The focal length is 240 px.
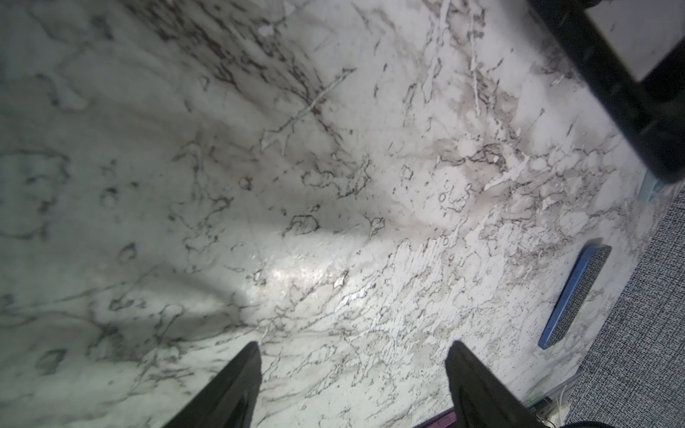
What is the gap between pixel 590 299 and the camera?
1.285 ft

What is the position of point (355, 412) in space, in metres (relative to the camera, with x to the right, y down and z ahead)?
(0.003, 0.127, 0.168)

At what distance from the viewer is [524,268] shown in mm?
227

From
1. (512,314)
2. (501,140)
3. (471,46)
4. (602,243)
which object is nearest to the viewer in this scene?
(471,46)

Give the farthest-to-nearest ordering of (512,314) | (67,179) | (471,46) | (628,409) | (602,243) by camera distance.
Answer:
(628,409) > (602,243) > (512,314) > (471,46) > (67,179)

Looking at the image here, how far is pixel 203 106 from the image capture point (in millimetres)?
74

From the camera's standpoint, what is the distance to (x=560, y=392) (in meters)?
0.51

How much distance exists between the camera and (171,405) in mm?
100

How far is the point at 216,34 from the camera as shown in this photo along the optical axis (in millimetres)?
70

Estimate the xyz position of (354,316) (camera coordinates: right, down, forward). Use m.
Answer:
(0.002, 0.052, 0.137)

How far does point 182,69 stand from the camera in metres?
0.07

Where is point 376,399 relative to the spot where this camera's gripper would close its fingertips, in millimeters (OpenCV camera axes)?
(19, 73, 82)

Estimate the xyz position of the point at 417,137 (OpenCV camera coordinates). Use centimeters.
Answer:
(3.3, -3.8, 11.8)

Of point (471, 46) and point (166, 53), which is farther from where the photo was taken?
point (471, 46)

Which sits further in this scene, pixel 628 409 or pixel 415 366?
pixel 628 409

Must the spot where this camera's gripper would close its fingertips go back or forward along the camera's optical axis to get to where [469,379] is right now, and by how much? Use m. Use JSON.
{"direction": "back", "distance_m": 0.023}

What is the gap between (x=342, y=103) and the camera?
0.311 feet

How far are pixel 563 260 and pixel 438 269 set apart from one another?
0.701 ft

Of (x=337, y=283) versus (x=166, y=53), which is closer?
(x=166, y=53)

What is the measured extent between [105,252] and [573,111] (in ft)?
0.91

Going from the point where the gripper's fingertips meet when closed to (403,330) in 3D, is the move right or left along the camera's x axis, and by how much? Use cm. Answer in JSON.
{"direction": "right", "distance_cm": 3.7}

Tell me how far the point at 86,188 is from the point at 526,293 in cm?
32.5

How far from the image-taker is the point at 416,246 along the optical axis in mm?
143

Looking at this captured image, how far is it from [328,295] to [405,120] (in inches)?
3.49

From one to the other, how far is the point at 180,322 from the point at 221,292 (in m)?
0.02

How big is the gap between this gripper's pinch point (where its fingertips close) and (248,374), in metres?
0.04

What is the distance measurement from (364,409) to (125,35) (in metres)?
0.22
